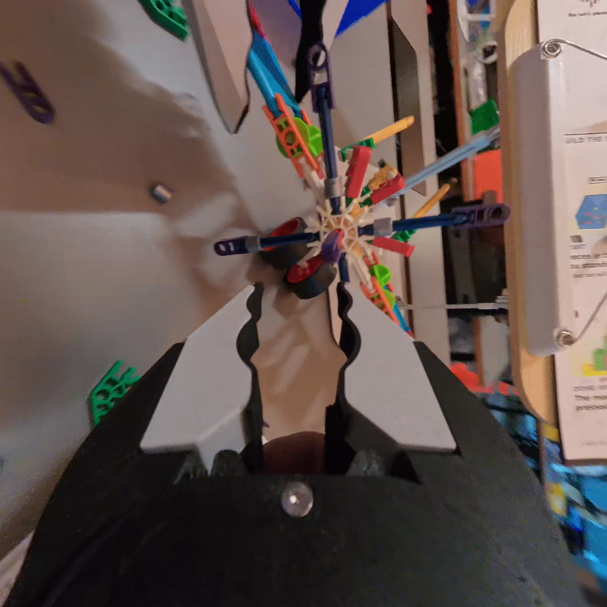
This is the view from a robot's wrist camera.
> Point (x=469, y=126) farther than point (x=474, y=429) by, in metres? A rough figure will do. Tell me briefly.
Taking point (x=474, y=429) as the reference, point (x=469, y=126) is farther away by 1.48 m.
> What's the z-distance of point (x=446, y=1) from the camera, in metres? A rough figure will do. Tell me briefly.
Point (x=446, y=1) is at a depth of 1.67 m.
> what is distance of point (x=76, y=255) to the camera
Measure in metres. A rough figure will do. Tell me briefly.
The camera is separated from point (x=76, y=255) by 0.14 m.
